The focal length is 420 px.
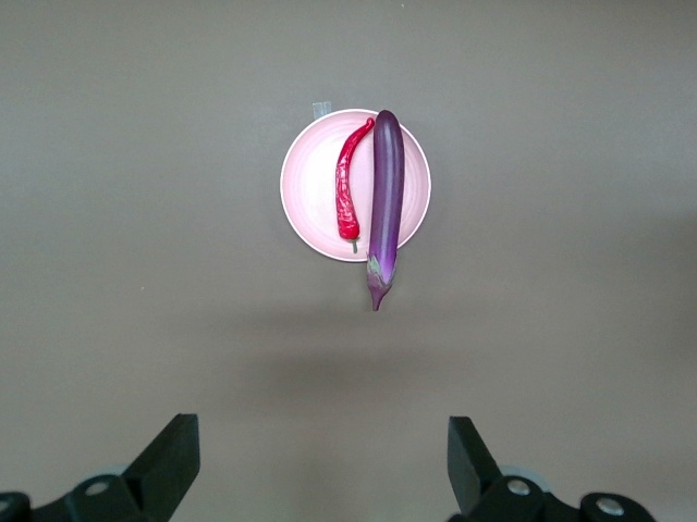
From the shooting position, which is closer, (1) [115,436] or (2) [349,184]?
(2) [349,184]

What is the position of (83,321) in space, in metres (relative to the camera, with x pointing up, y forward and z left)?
(-0.079, 0.591, 0.379)

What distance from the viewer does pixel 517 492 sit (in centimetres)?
10.2

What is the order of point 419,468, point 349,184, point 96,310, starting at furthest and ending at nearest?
point 419,468 > point 96,310 > point 349,184

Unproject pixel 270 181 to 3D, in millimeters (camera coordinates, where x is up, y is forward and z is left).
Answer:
(115, 571, 110)

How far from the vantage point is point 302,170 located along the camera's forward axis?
21.91 inches

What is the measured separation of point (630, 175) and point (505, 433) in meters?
0.407

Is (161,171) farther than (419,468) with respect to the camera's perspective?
No

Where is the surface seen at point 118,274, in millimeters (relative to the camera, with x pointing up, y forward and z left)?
(-12, 583, 325)

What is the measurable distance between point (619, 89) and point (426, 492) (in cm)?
63.3

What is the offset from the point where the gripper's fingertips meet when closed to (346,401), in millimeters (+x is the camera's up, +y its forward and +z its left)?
(-136, 448, -3)

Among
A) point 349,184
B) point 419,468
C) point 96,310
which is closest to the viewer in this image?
point 349,184

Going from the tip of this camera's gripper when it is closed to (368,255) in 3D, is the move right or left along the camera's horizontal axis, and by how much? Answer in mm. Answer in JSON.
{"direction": "right", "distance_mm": 32}

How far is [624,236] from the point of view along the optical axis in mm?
588

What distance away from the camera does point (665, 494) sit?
640mm

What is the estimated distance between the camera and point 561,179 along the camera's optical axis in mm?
576

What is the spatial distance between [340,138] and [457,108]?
0.534ft

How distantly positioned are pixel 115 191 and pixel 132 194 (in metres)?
0.022

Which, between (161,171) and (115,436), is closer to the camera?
(161,171)

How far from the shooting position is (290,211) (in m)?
0.555

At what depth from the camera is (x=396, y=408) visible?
0.615 m

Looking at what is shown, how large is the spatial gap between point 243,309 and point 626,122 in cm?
58.5

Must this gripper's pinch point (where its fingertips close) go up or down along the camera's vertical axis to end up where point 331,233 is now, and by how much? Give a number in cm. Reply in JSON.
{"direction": "up", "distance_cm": 10.6}

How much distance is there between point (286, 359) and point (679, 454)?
60.6cm

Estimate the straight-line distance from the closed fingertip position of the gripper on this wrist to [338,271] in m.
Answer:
0.429

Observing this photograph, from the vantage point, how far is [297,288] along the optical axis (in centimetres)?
59.1

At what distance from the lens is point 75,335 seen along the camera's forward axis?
1.945 ft
